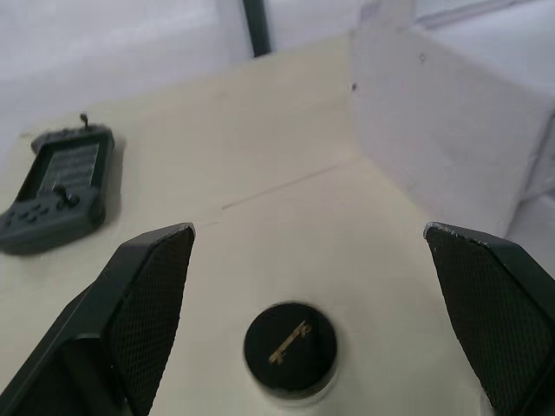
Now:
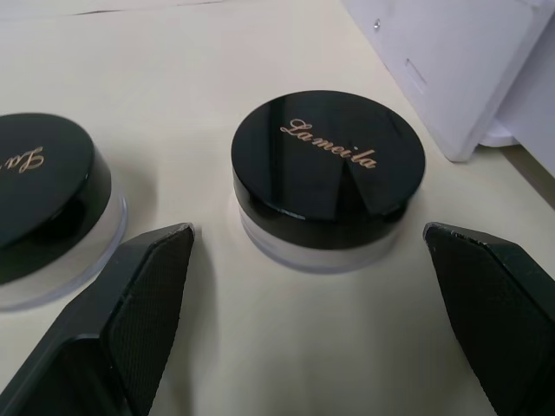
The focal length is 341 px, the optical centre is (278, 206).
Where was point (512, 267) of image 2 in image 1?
on the gripper
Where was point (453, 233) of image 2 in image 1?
on the gripper
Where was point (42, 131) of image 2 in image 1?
[290, 313]
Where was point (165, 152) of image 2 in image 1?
[323, 301]
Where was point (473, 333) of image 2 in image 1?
on the gripper
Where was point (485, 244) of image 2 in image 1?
on the gripper
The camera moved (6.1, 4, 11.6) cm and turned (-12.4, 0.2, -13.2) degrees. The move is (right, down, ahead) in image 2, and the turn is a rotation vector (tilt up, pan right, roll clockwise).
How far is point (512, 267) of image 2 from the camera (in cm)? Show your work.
Match in image 1: it moves with the camera, so can't triangulate
Estimated depth ≈ 6.5 cm
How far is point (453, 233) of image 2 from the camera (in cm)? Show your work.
Match in image 1: it moves with the camera, so can't triangulate
Estimated depth ≈ 8.4 cm
